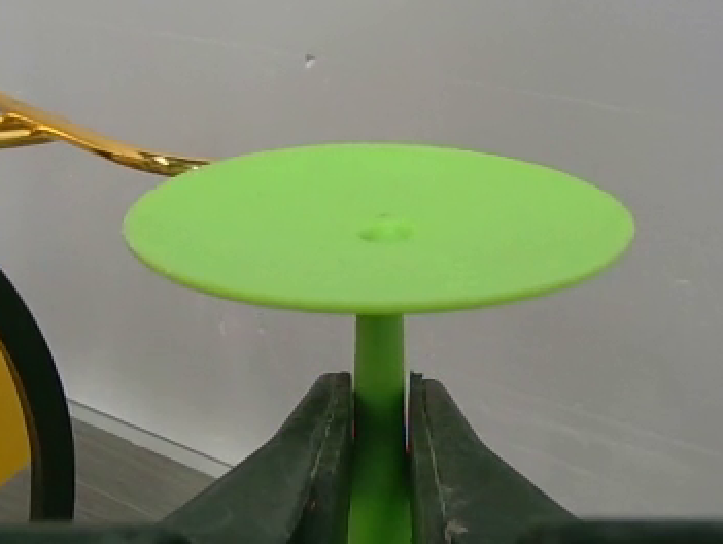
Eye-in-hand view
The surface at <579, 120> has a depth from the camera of 0.315 meters.
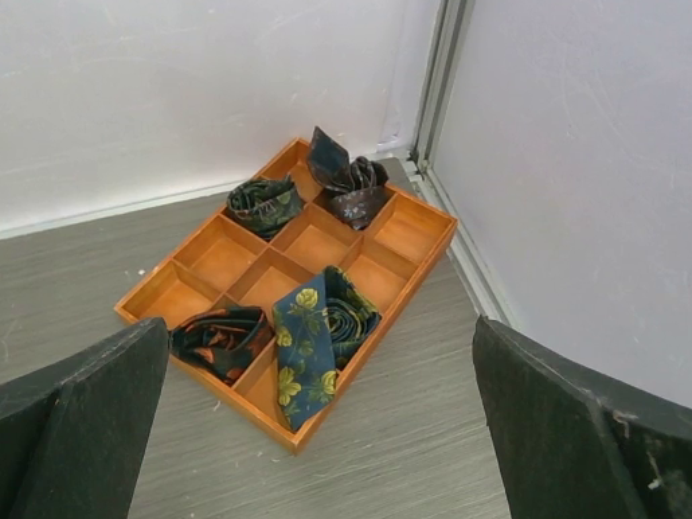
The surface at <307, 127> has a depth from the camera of 0.743 meters.
